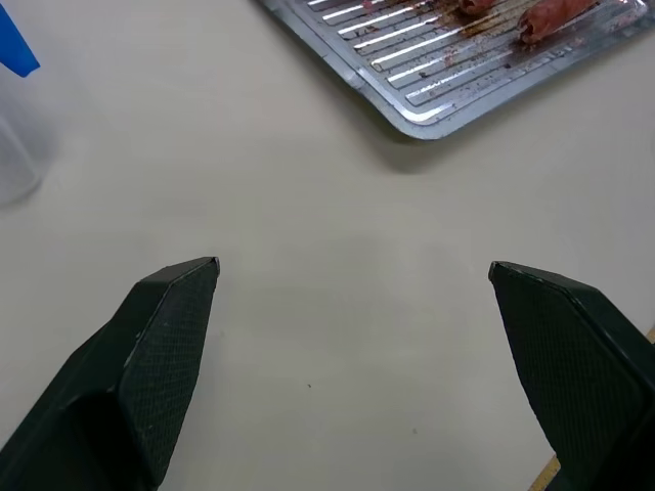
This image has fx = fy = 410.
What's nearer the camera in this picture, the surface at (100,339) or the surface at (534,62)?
surface at (100,339)

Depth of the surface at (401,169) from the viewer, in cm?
16.3

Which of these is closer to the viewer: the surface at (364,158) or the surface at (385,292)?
surface at (385,292)

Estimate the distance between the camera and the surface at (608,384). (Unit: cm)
6.0

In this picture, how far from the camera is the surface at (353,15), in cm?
19.3

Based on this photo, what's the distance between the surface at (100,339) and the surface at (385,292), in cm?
9.3

